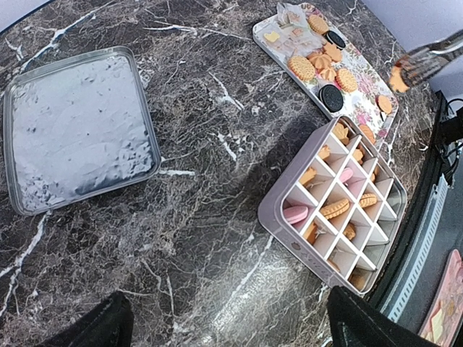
How far does the TCP still need to travel forward to reach the level of the orange cookie at [299, 65]? I need it in inches.
Around 13.1 inches forward.
Along the viewing direction, how far away is the brown cookie at [338, 207]? I need it in inches.
That's 10.8 inches.
How much should the hand move in the plane normal to the approach direction to point right at the orange cookie at [299, 65]? I need it in inches.
4.4 inches right and 3.9 inches up.
Does the brown cookie at [338, 207] lie on the left-hand or right-hand side of the gripper?
From what I can see, right.
